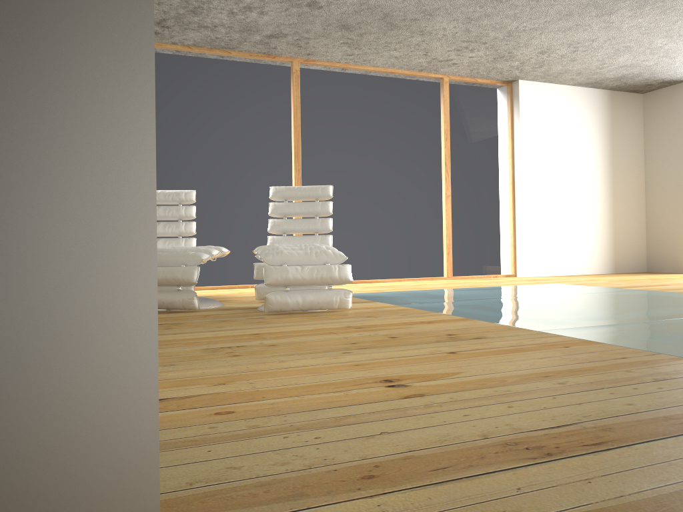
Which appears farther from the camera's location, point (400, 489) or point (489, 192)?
point (489, 192)

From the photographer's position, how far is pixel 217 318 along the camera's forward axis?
139 inches

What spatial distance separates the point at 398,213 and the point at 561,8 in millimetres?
2707

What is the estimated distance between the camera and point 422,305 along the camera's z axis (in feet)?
13.5

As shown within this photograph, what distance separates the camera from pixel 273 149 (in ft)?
20.5

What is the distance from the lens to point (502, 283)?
20.7ft

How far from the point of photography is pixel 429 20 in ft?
17.5

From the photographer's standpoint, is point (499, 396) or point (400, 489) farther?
point (499, 396)

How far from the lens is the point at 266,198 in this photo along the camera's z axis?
6.22 meters

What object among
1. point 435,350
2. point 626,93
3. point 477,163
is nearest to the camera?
point 435,350

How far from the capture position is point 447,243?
7.03m

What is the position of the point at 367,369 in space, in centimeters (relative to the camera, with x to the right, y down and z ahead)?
(9, 44, 198)

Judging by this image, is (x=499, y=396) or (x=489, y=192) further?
(x=489, y=192)

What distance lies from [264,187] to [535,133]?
3539mm

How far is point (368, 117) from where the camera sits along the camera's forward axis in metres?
6.69

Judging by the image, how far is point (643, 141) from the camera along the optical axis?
8.12 meters

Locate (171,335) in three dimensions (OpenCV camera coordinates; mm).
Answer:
(-819, 468, 2841)

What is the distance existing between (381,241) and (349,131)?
129 centimetres

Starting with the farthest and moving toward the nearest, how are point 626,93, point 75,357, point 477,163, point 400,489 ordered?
point 626,93, point 477,163, point 400,489, point 75,357

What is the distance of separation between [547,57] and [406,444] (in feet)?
20.1

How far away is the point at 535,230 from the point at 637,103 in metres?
2.49

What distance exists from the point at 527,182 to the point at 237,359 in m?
5.91

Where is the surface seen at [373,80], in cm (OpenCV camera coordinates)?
(36, -180, 672)
